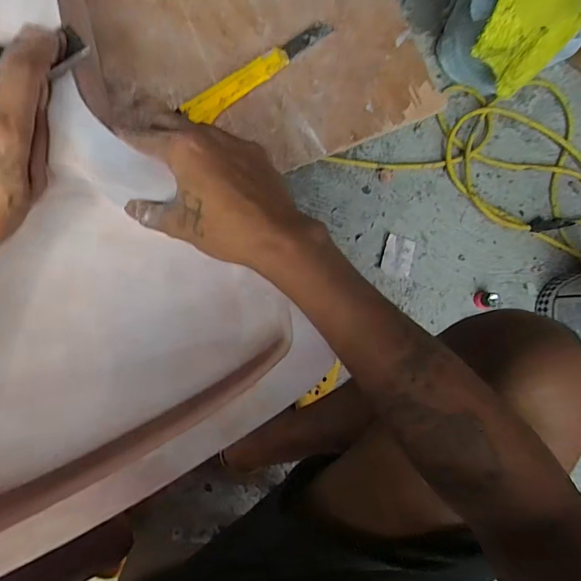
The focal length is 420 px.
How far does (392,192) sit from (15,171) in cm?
59.8

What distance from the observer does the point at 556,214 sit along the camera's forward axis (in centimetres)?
72.8

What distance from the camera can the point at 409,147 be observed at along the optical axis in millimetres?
745

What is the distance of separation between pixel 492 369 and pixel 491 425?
4.19 inches

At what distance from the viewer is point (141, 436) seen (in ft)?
1.177

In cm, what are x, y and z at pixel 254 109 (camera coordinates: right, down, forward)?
(-3.8, -19.2, 44.5)

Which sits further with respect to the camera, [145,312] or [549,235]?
[549,235]

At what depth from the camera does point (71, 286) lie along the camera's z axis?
36.0 cm

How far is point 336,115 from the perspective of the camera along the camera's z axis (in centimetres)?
45.2

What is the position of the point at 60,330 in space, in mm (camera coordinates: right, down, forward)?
(-195, 34, 357)

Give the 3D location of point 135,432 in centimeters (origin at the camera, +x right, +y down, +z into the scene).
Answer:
(-13.2, 12.1, 35.8)

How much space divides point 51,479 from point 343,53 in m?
0.497

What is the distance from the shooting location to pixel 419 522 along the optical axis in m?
0.329

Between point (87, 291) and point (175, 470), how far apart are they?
17.2 cm

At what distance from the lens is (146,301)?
370 mm

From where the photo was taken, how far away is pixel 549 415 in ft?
1.021

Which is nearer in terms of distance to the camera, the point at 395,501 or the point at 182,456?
the point at 182,456

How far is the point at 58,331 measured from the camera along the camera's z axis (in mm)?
357

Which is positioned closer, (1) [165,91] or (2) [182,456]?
(2) [182,456]

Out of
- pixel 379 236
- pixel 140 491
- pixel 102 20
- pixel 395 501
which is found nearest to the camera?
pixel 140 491

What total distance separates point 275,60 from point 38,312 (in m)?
0.336

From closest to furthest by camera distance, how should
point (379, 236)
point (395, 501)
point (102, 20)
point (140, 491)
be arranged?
point (140, 491)
point (395, 501)
point (102, 20)
point (379, 236)

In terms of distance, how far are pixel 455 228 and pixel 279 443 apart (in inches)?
18.54
